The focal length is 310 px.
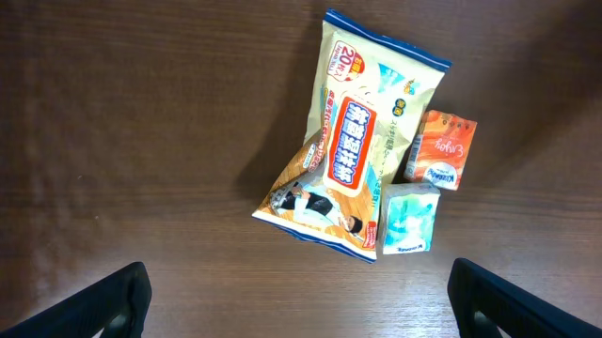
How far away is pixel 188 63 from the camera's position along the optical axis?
31.3 centimetres

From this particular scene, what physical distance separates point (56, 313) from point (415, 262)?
0.351m

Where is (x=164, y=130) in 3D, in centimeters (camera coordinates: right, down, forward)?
(-14.3, -4.0, 31.7)

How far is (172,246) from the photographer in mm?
329

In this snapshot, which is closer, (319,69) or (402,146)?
(319,69)

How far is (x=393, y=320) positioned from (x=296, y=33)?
1.126 ft

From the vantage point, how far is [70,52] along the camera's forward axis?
0.993 feet

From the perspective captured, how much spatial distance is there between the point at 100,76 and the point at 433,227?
0.376 m

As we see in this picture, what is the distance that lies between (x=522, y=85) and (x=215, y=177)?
0.358 m

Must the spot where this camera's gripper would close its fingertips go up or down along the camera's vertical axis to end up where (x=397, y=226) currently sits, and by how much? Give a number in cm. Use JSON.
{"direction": "down", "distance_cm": 2.4}

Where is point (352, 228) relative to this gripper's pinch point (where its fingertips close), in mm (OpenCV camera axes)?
(50, 23, 201)

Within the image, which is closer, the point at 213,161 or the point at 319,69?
the point at 319,69

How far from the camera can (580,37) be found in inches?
13.49

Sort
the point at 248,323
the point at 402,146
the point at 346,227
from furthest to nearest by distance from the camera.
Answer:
the point at 248,323 → the point at 402,146 → the point at 346,227

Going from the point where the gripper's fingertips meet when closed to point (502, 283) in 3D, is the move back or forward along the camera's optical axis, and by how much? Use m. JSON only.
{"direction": "back", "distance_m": 0.020}

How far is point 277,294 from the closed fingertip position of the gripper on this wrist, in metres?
0.272

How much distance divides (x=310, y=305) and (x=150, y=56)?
320mm

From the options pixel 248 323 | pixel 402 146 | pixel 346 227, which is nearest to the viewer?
pixel 346 227

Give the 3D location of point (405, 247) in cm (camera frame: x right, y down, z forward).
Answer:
(10.8, 8.1, 31.7)

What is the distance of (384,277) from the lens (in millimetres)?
352

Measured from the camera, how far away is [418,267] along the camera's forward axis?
1.161ft

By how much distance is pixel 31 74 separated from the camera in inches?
11.89

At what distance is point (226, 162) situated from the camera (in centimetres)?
32.5

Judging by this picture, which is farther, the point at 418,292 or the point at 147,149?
the point at 418,292

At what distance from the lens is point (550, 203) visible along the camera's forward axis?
14.15 inches

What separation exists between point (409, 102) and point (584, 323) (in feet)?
0.927

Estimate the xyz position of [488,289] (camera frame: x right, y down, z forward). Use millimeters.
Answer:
(47, 30, 76)
